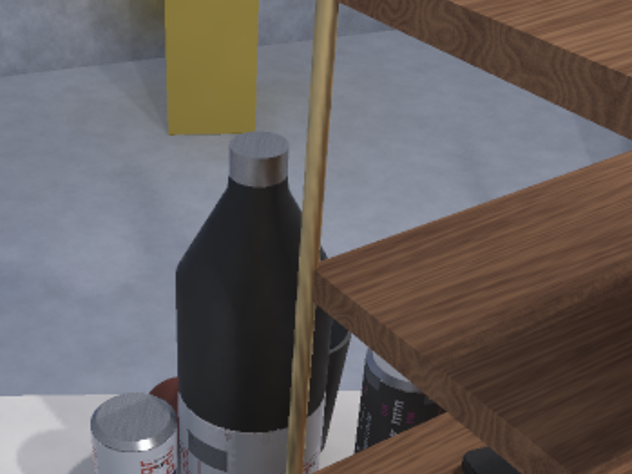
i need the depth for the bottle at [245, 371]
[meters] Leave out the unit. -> 0.54
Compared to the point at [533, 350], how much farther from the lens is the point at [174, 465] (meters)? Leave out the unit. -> 0.19
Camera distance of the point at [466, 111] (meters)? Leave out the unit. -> 2.89
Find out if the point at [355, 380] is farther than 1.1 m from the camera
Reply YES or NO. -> YES.
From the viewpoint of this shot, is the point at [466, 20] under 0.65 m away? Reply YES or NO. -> YES.
